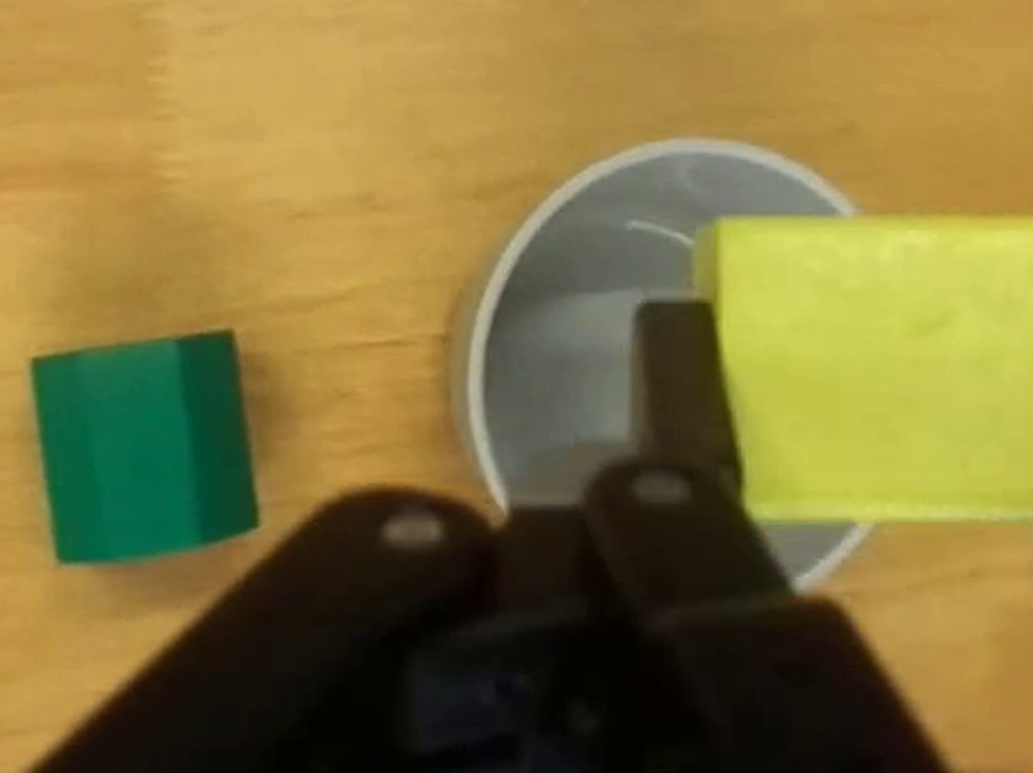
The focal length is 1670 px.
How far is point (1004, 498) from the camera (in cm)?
15.6
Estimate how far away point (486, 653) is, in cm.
11.6
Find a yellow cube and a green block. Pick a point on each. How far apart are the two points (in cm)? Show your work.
Yellow cube: at (897, 318), depth ~ 16.0 cm
Green block: at (147, 454), depth ~ 30.0 cm
Offset in the image plane ~ 11.2 cm
Depth offset = 30.0 - 16.0 = 14.0 cm
Total distance = sqrt(offset in the image plane**2 + depth offset**2) = sqrt(11.2**2 + 14.0**2) = 17.9 cm
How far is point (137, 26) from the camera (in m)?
0.338
